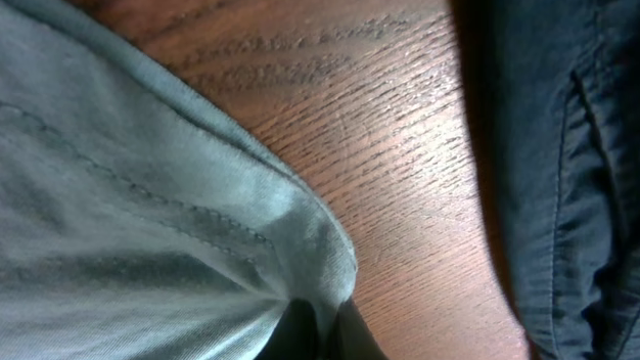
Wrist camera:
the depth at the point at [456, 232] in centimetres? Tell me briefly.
9.9 centimetres.
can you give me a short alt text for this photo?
a gripper at the edge of a grey cloth on a wooden surface, with dark blue fabric off to the right.
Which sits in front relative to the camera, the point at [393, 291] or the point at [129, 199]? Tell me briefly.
the point at [129, 199]
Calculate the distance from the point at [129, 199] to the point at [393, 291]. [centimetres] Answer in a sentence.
It's about 8.1 centimetres.
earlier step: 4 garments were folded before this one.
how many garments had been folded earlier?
4 garments had been folded earlier.
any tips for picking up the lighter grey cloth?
pinch an edge and lift gently
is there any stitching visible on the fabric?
yes, there is
